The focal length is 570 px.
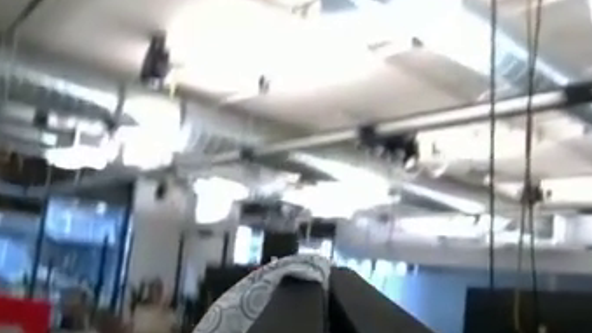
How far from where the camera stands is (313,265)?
0.355ft

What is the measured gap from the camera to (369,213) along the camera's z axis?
5173 mm

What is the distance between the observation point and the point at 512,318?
2.467m

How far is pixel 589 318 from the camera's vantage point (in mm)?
2316

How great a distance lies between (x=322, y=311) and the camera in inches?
3.36

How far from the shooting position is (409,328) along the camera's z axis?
79 millimetres

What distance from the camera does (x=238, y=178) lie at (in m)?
5.208
